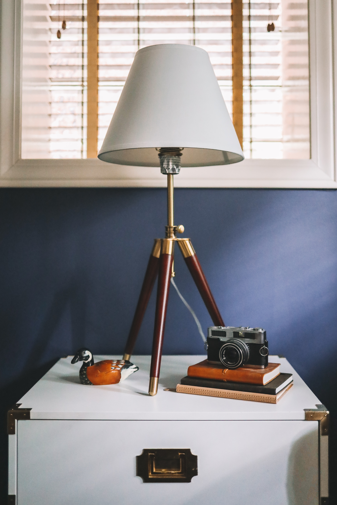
- Would a 0.1 metres slot accommodate the tripod table lamp widthwise?
- no
- Which would measure longer end to end, the black book or the tripod table lamp?
- the tripod table lamp
- Which of the tan stitched notebook @ 232,393 and the vintage film camera is the physically bigger object?
- the tan stitched notebook
- Give me the longest visible dimension of the ceramic duck figurine.
- approx. 0.131 metres
- Set the gripper width for the ceramic duck figurine: how wide is it?
- approx. 0.053 metres
- How far is the tan stitched notebook @ 232,393 from where the picture was taken?
- approx. 1.009 metres
